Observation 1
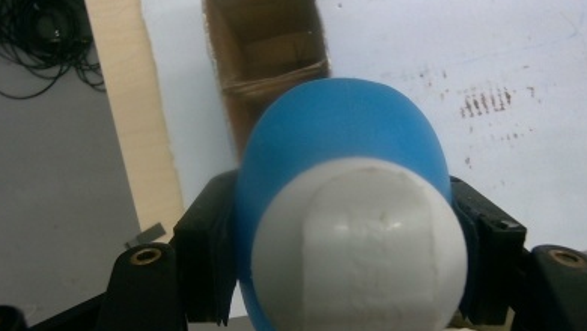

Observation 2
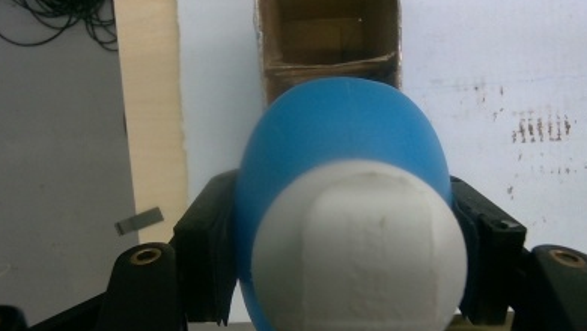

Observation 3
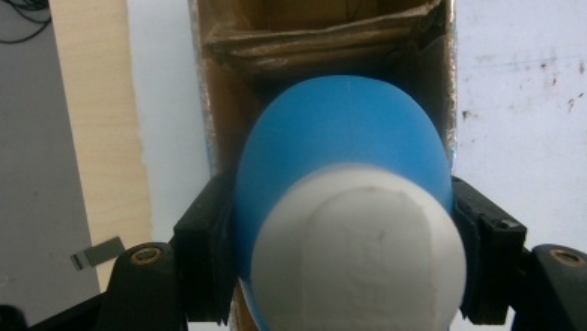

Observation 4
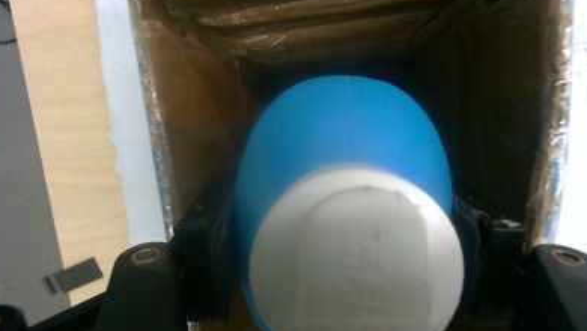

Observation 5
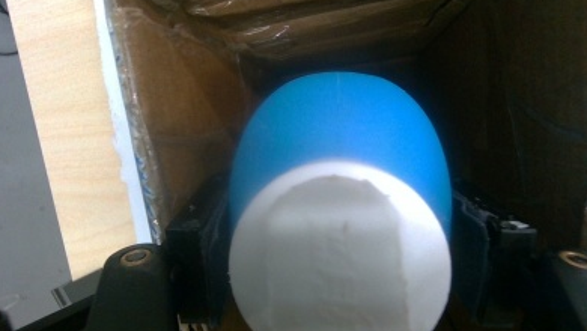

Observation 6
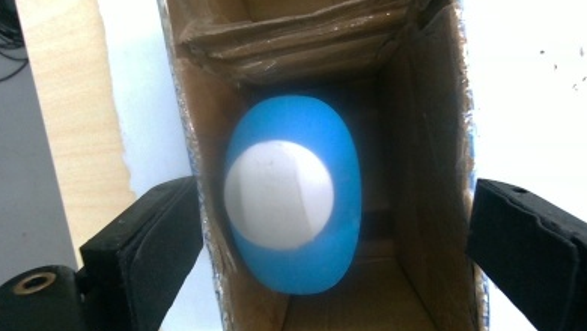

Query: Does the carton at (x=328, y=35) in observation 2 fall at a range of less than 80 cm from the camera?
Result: Yes
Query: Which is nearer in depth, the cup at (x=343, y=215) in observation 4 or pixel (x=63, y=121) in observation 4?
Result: Looks like the cup at (x=343, y=215) in observation 4.
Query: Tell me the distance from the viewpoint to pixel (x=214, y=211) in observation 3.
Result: Estimated at 8.0 cm.
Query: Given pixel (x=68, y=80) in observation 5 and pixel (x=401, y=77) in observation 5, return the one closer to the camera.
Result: Pixel (x=401, y=77) in observation 5 sits closer.
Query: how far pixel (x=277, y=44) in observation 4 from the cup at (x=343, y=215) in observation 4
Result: Approximately 10.6 cm.
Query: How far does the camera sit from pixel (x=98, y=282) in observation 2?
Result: I'd say 117.1 cm.
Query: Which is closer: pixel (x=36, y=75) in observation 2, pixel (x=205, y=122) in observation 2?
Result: I'd say pixel (x=205, y=122) in observation 2.
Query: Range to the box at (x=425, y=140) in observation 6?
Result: 15.7 cm or so.
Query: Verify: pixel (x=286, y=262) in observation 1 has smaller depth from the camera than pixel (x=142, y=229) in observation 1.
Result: Yes
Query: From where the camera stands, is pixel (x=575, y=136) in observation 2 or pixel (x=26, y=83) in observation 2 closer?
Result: Pixel (x=575, y=136) in observation 2 is nearer.
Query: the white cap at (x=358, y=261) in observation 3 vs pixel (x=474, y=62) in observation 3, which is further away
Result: The more distant is pixel (x=474, y=62) in observation 3.
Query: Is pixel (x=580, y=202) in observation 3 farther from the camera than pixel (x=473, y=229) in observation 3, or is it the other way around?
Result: The more distant is pixel (x=580, y=202) in observation 3.
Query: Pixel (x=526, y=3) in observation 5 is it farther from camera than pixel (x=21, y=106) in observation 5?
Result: No
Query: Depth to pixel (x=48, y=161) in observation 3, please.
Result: Roughly 106.8 cm from the viewpoint.
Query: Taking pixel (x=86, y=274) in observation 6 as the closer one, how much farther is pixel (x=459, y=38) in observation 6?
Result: 5.0 cm behind.
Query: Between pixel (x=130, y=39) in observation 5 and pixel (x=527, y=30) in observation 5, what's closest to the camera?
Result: It's pixel (x=130, y=39) in observation 5.
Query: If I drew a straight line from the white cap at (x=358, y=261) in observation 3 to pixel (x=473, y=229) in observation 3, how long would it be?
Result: Best guess: 3.5 cm.
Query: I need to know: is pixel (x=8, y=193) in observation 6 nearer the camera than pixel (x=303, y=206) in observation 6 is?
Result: No
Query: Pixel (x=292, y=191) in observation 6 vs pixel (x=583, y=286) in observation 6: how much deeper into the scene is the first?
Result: Pixel (x=292, y=191) in observation 6 is 5.3 cm farther back.
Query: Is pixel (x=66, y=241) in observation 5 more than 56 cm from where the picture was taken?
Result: No
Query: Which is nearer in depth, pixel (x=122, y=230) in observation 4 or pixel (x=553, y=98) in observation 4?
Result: Pixel (x=553, y=98) in observation 4, by the look of it.
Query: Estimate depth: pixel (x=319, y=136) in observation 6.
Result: Somewhere near 11.8 cm.
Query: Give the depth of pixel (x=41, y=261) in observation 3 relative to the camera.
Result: 111.2 cm, roughly.
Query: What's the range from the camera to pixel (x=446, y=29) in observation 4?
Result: Pixel (x=446, y=29) in observation 4 sits about 13.9 cm away.
